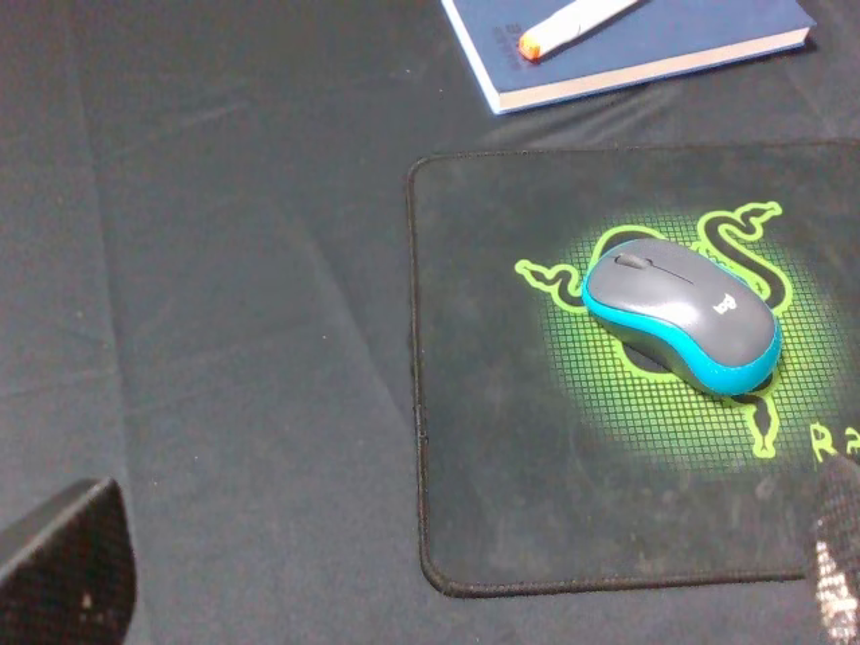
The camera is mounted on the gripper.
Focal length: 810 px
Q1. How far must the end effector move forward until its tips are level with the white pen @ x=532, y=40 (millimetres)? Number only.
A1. 401

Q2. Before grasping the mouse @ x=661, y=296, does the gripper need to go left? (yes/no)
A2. No.

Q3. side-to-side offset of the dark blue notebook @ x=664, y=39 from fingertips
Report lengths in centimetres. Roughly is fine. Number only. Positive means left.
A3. -14

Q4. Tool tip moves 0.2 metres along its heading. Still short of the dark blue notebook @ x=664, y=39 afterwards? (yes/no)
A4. Yes.

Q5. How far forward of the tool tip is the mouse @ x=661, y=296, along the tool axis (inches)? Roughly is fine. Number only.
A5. 10

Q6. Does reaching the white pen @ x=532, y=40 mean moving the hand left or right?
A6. right

